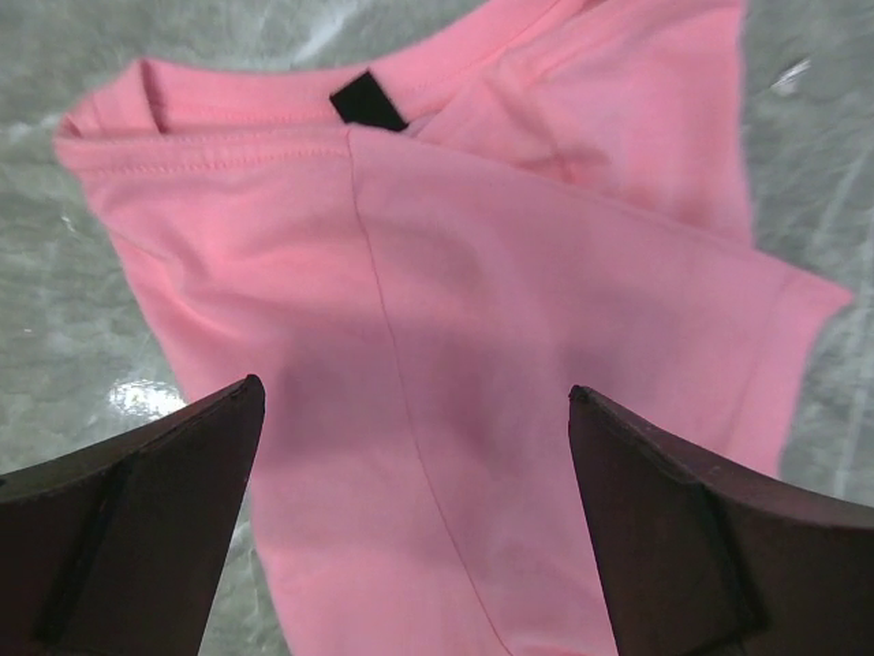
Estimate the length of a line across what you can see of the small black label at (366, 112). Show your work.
Actual size: about 1.4 cm
Edges: (353, 122), (388, 97)
Apparent size = sqrt((388 - 353)^2 + (122 - 97)^2) = 43 px
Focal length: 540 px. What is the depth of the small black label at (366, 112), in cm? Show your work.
Depth = focal length * actual size / apparent size = 540 * 1.4 / 43 = 17.6 cm
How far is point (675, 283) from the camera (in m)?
0.193
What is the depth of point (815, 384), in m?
0.205
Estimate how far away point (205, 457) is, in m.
0.114
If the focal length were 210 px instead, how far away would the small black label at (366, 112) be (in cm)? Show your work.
Depth = focal length * actual size / apparent size = 210 * 1.4 / 43 = 6.8 cm
